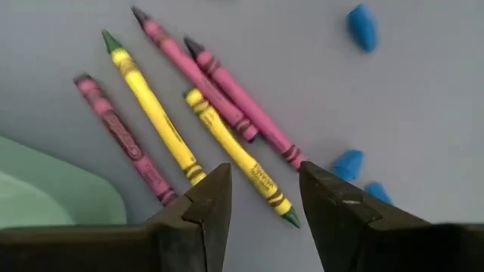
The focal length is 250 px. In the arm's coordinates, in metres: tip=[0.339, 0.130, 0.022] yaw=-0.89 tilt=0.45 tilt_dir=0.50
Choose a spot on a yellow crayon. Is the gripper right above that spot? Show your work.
Yellow crayon: pixel (238, 157)
Going straight down, the gripper lands at: (259, 173)
Error right in the image: about -0.011 m
Error up in the image: about 0.009 m
Image right, in the arm's axes = (cos(yaw), sin(yaw)) = (cos(-0.89), sin(-0.89)) = (0.629, -0.777)
Image up, in the arm's axes = (-sin(yaw), cos(yaw)) = (0.777, 0.629)
Move = error right * image right + error up * image up = -0.011 * (0.629, -0.777) + 0.009 * (0.777, 0.629) = (0.000, 0.014) m
Target = tip + move = (0.339, 0.130) + (0.000, 0.014) = (0.339, 0.144) m
Length of the move = sqrt(0.000^2 + 0.014^2) = 0.014 m
Lined up (within 0.02 m)? 0.014 < 0.02, so yes
